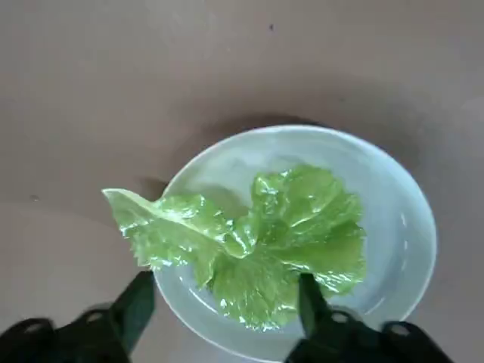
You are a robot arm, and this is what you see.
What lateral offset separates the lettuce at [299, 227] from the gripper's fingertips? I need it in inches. right 1.7 in
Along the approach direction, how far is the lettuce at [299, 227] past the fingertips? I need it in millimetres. about 35 mm
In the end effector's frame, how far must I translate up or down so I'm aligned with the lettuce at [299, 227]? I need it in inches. up 0.8 in
